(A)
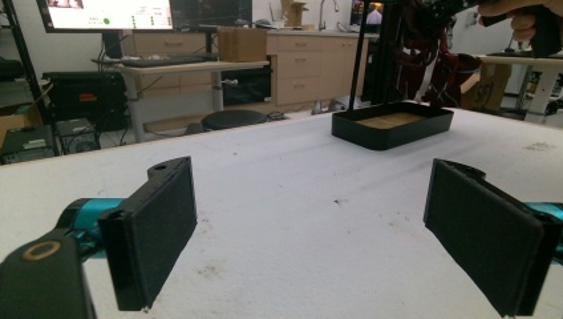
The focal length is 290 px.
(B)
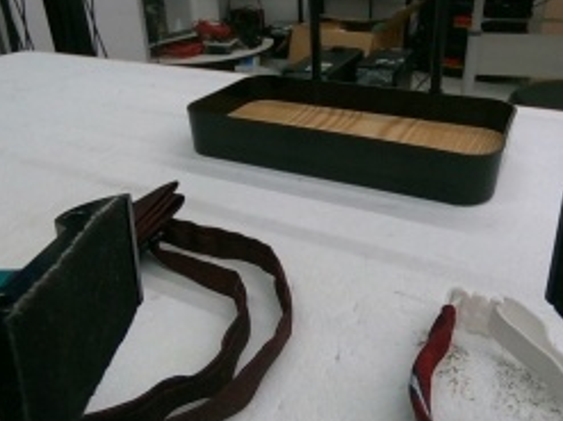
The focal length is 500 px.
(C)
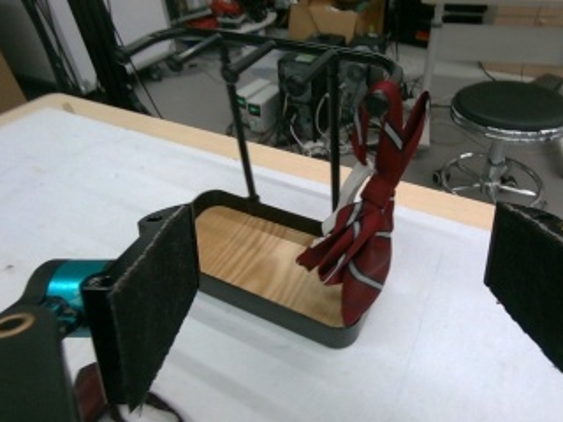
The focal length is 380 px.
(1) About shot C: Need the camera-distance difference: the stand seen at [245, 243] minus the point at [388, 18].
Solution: -7.0 ft
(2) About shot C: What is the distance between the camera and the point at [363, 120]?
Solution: 0.7 ft
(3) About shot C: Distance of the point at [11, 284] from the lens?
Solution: 1.2 ft
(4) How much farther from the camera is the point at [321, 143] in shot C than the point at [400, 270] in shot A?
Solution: 4.7 ft
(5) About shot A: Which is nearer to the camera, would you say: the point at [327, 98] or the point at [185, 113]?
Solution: The point at [185, 113]
